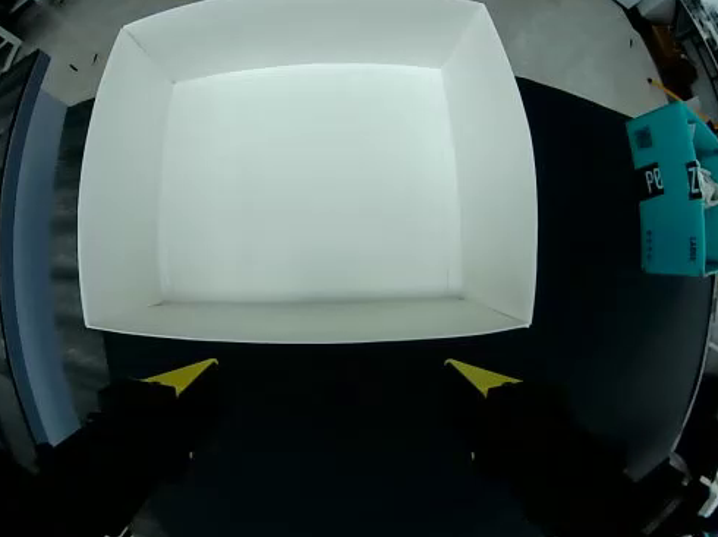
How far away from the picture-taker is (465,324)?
0.794 ft

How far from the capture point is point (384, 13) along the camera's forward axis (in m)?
0.240

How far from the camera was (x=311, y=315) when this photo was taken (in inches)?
11.54

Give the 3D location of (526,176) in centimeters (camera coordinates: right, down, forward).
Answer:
(13.8, -7.2, 21.7)

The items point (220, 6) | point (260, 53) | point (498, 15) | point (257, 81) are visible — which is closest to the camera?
point (220, 6)

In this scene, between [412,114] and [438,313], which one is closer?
[438,313]

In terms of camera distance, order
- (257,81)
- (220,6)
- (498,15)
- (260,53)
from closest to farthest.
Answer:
(220,6), (260,53), (257,81), (498,15)

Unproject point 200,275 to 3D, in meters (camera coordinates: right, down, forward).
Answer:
(-0.186, 0.011, 0.331)

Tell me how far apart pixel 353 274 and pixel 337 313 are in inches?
2.51

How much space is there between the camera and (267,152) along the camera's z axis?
32.9 centimetres

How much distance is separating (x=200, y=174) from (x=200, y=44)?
0.528 feet

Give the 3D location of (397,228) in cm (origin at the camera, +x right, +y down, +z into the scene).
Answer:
(4.4, -4.5, 35.0)

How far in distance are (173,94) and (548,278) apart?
0.571 metres

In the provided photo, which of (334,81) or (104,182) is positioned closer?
(104,182)

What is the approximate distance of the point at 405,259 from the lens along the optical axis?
1.158 ft

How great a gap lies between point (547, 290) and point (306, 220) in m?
0.336

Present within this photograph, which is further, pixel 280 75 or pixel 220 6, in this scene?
pixel 280 75

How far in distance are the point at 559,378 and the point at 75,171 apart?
2.637 feet

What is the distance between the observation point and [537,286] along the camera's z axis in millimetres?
374

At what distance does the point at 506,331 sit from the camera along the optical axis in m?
0.373

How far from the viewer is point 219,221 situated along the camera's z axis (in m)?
0.329

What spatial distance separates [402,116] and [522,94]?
0.205m

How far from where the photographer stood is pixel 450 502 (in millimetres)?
387
